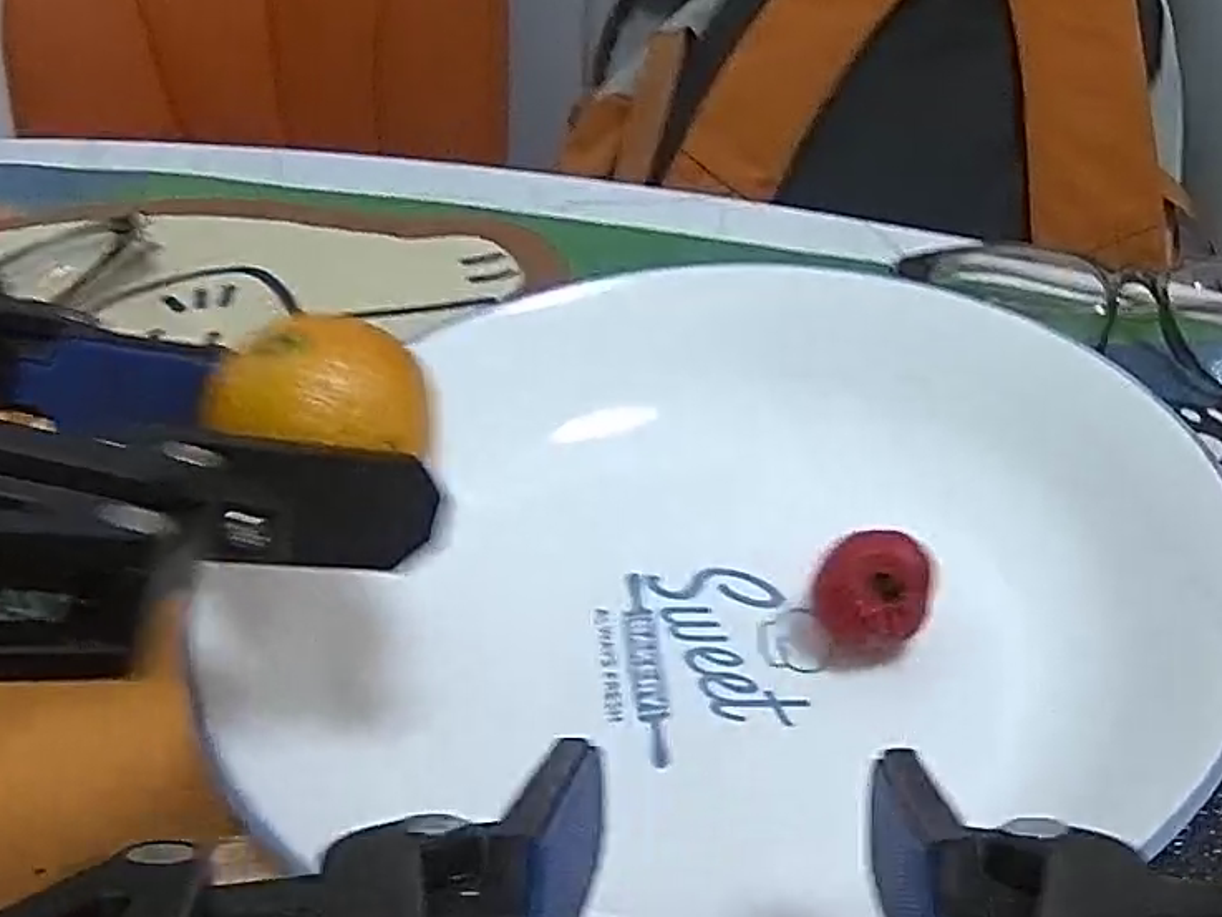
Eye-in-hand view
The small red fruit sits 24 cm from the camera.
